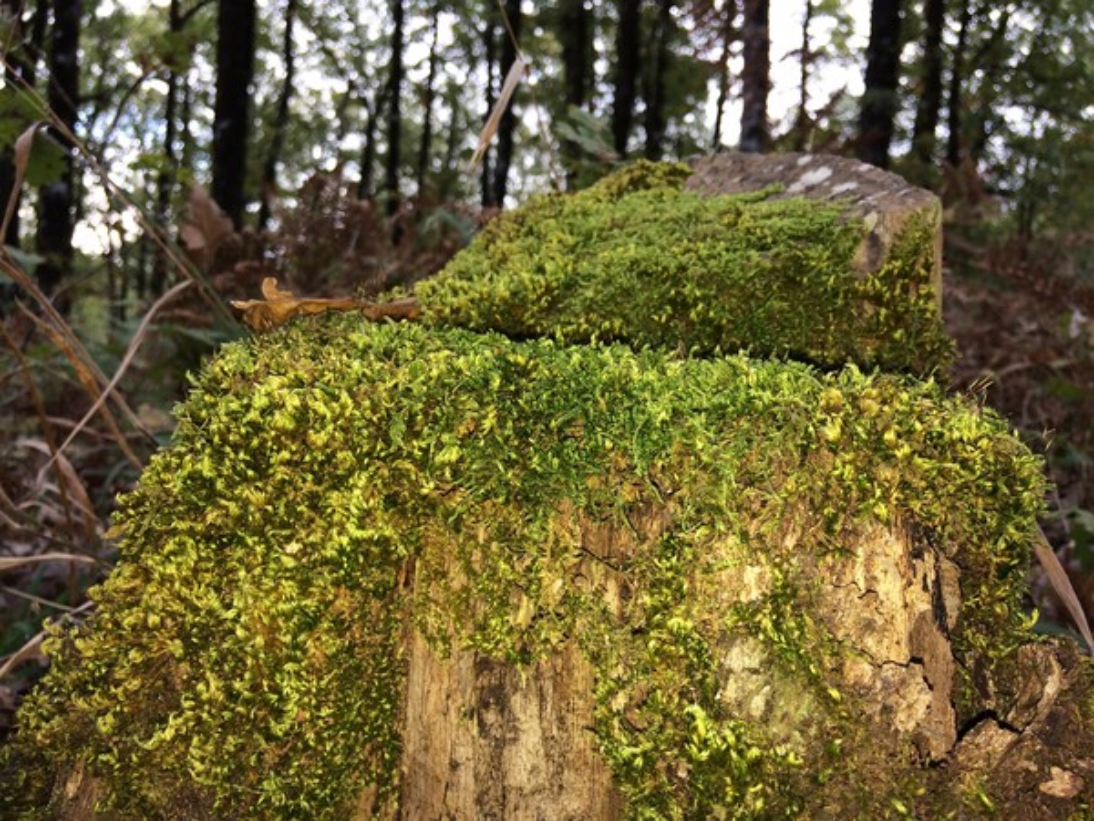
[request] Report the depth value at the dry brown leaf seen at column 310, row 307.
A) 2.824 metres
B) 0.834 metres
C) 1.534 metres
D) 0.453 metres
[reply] D) 0.453 metres
